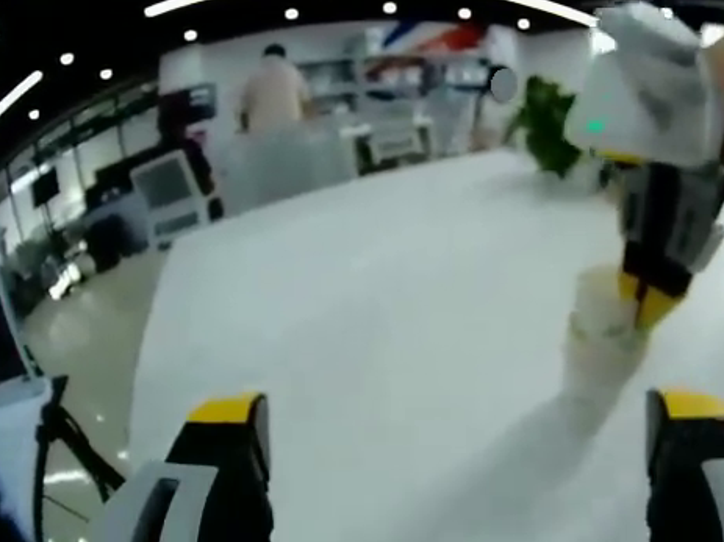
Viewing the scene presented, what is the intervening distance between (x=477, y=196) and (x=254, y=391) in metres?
0.718

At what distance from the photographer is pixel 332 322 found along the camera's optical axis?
46.6 cm

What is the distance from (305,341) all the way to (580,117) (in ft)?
1.324

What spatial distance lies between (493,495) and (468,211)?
63.4 cm

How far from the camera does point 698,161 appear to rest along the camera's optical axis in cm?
8.0

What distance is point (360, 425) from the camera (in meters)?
0.307

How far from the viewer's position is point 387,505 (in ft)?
0.746

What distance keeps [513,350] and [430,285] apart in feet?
0.598

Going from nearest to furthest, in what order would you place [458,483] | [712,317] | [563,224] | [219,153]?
[458,483] → [712,317] → [563,224] → [219,153]

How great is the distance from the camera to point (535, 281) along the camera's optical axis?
1.469 feet

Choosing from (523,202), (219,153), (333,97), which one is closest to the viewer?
(523,202)

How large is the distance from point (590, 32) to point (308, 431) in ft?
22.309

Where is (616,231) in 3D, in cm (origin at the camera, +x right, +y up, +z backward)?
(50.5, 7.6, -52.2)

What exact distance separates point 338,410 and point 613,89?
35.0 cm

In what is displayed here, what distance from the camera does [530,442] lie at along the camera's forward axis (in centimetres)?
24.1

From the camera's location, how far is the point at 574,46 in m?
4.142

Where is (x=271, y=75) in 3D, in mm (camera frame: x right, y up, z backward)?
(-730, 1339, -2024)

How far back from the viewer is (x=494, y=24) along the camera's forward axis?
15.470ft

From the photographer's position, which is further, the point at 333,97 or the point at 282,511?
the point at 333,97

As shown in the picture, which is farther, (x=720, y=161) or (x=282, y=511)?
(x=282, y=511)

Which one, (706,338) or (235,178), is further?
(235,178)

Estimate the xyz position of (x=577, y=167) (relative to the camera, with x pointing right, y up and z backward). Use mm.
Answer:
(532, 264, -681)

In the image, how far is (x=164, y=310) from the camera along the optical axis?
1.939ft
